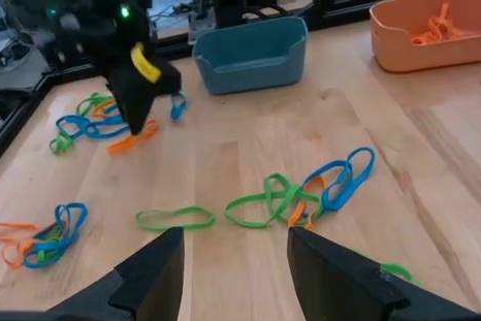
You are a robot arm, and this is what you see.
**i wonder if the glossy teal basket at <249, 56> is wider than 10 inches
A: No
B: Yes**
A: No

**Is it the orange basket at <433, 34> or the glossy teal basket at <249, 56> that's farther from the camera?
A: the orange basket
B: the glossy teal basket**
B: the glossy teal basket

